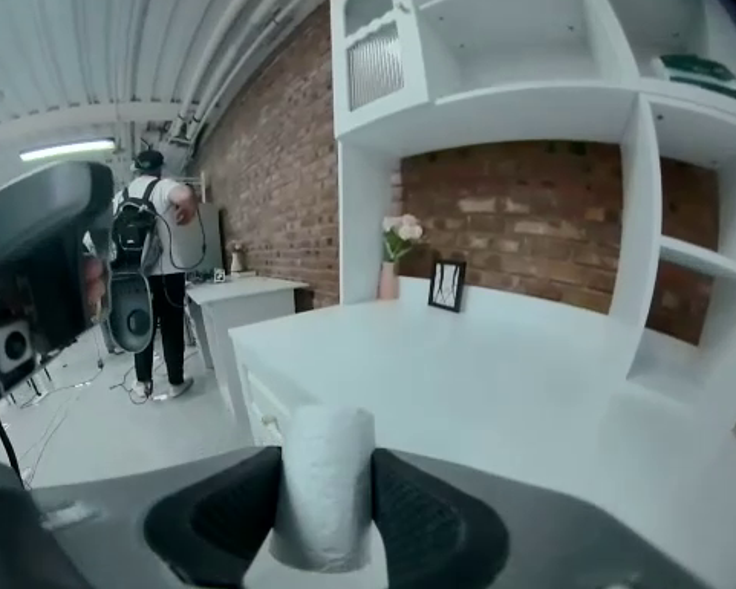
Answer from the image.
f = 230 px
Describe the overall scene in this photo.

A gripper holds a white roll in front of a white desk with shelving, set against a brick wall. Flowers in a pink vase and a small black-framed picture stand on the desk. In the background, a person wearing a cap and a backpack stands near another white table, with cables on the floor.

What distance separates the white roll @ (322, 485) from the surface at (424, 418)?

200 millimeters

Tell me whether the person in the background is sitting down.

No, the person is standing.

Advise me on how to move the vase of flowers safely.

Keep it upright and grip the vase gently.

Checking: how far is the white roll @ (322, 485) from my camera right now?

76 millimeters

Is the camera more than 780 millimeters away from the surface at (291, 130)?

yes

